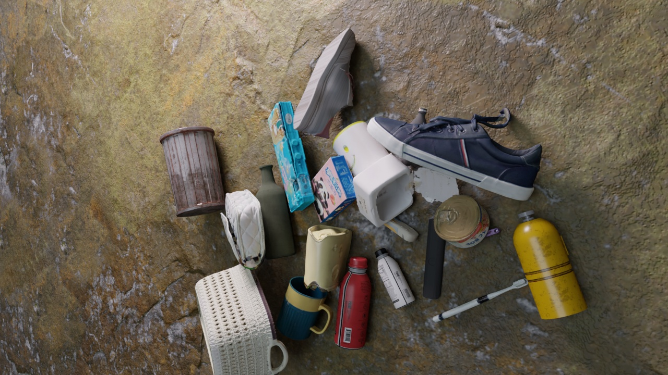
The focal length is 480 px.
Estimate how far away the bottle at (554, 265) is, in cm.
75.4
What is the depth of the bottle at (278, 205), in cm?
105.9
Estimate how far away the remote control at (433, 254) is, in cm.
88.2
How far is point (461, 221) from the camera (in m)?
0.803
